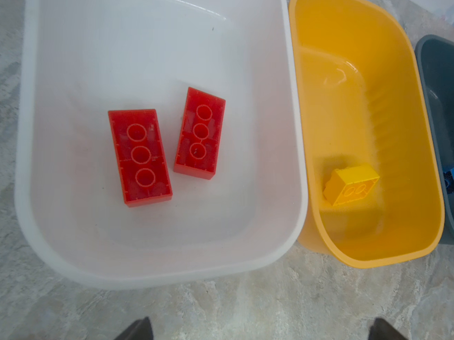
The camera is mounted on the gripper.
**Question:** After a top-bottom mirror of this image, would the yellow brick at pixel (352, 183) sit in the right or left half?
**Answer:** Right

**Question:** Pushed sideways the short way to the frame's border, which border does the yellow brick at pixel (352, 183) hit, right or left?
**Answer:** Right

